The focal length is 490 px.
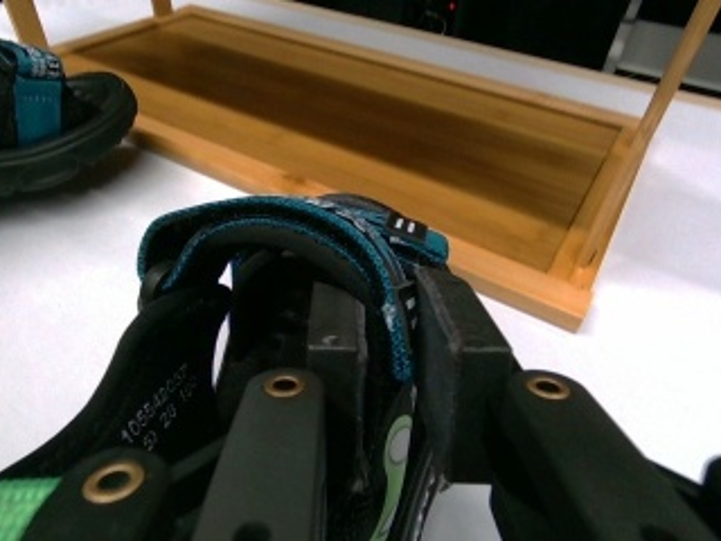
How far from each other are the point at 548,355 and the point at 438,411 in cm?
14.8

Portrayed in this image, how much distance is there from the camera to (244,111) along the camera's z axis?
346 mm

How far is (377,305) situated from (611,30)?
2.320m

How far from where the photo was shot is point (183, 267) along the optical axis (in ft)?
0.302

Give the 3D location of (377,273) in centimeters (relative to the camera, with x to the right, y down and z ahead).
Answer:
(0.3, 0.1, 8.8)

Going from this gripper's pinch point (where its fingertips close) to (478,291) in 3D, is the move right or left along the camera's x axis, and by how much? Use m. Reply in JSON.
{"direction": "right", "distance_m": 0.051}

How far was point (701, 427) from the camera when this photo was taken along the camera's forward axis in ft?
0.610

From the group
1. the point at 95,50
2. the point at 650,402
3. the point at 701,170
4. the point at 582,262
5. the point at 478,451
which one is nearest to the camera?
the point at 478,451

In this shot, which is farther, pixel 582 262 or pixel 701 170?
pixel 701 170

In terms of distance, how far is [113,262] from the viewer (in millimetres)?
234

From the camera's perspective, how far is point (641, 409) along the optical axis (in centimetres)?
19.1

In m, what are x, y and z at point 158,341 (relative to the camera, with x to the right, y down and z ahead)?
(-0.036, 0.013, 0.085)

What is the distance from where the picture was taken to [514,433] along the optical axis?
62 millimetres

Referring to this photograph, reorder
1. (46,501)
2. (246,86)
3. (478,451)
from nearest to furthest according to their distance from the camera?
(46,501), (478,451), (246,86)

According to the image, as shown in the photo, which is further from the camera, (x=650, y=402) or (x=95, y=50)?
(x=95, y=50)

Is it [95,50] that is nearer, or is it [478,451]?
[478,451]

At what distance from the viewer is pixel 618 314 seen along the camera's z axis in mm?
228

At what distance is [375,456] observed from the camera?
8.0 centimetres

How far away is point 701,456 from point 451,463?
0.156 m

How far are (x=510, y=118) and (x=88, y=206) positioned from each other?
11.18 inches

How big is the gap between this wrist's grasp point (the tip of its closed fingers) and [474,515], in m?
0.092

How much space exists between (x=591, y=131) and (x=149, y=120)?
0.304 m

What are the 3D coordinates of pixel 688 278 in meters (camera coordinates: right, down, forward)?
(0.161, 0.004, 0.248)

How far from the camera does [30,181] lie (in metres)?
0.227

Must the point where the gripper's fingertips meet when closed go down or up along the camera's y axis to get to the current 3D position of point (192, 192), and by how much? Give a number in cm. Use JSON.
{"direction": "up", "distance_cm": 5.2}

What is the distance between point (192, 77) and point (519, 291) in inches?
12.18

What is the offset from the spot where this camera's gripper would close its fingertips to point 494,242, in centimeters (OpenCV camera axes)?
(6.4, -2.1, 14.0)
